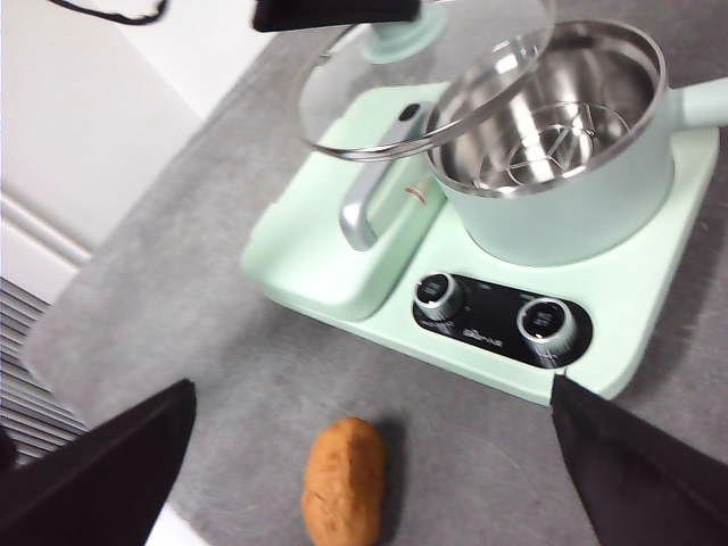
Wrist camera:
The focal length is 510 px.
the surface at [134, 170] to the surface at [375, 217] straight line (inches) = 53.2
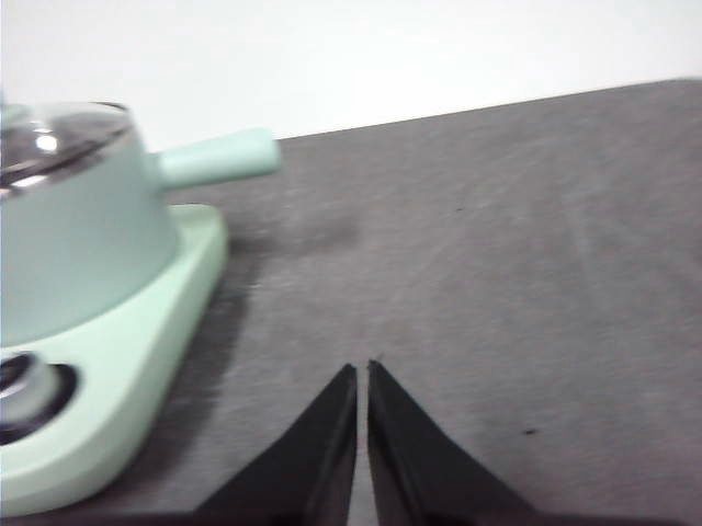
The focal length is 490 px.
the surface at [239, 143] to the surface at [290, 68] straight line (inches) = 14.7
